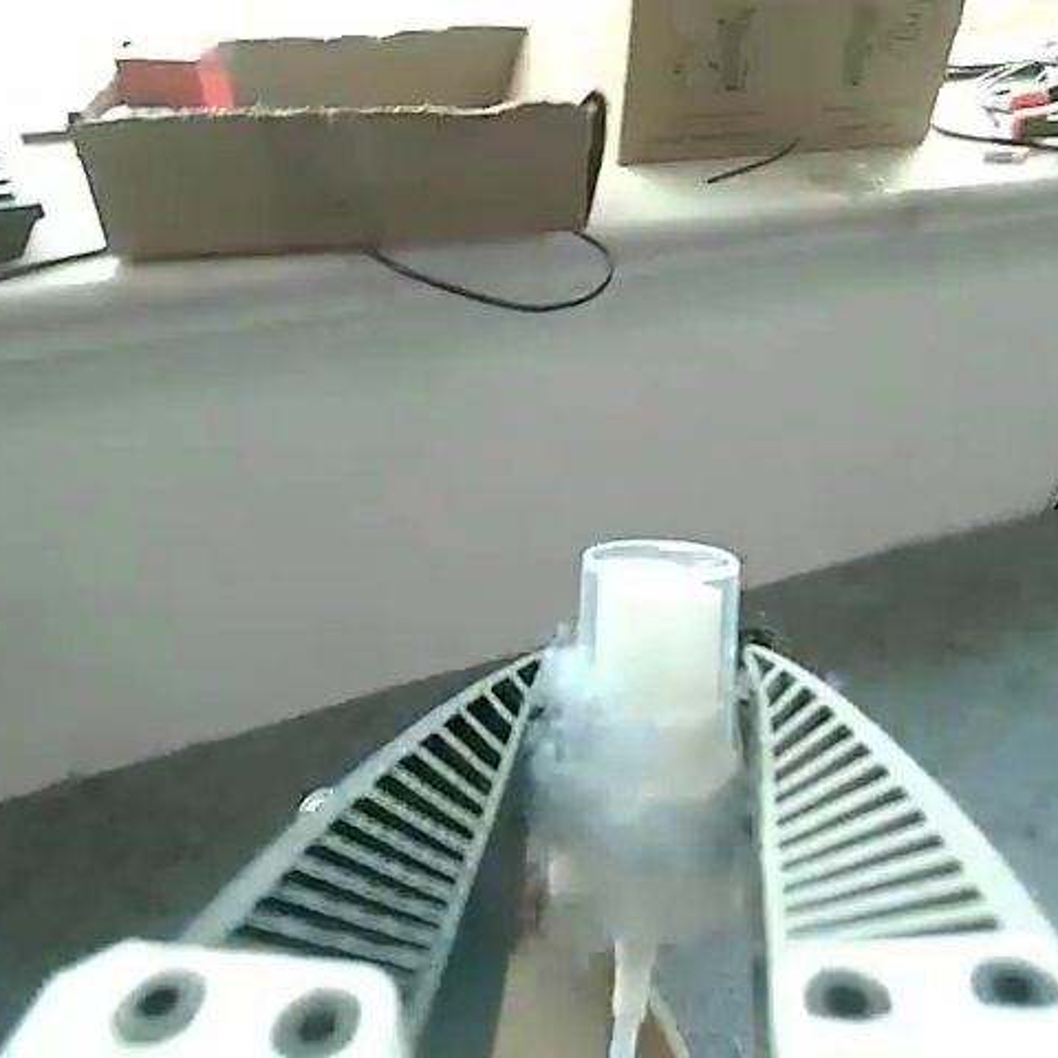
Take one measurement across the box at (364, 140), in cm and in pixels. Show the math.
Real span ≈ 18.2 cm
Edges: (81, 159), (603, 125)
Span in pixels = √((603 − 81)² + (159 − 125)²) = 523 px
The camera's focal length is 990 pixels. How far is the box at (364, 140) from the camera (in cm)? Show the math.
Depth = focal length × real span ÷ span in pixels = 990 × 18.2 ÷ 523 = 34.5 cm
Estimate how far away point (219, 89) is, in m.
0.373
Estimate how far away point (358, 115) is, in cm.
34.9
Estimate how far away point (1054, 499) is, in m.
0.742
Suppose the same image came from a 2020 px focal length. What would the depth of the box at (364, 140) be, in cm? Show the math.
Depth = focal length × real span ÷ span in pixels = 2020 × 18.2 ÷ 523 = 70.3 cm
